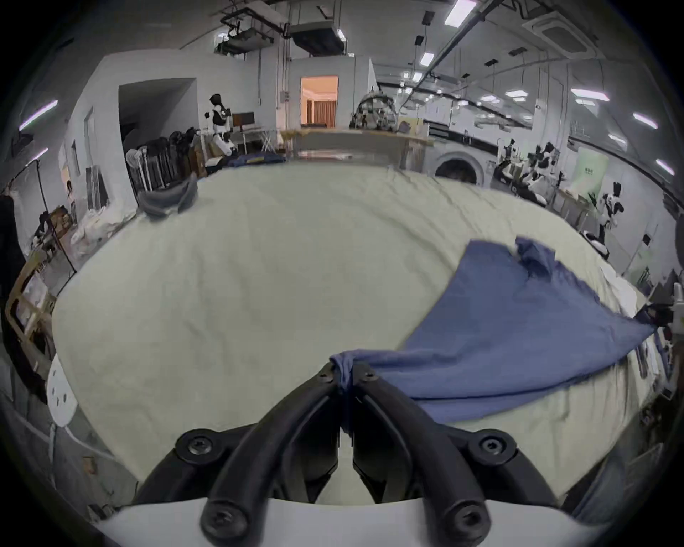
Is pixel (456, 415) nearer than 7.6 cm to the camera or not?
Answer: no
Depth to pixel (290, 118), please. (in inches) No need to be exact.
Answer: 190 in
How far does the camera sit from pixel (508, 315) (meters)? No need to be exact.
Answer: 0.20 m
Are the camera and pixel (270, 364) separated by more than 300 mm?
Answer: no
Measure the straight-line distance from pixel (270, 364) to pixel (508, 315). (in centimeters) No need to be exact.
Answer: 29 cm
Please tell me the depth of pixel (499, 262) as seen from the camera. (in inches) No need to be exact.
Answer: 12 in
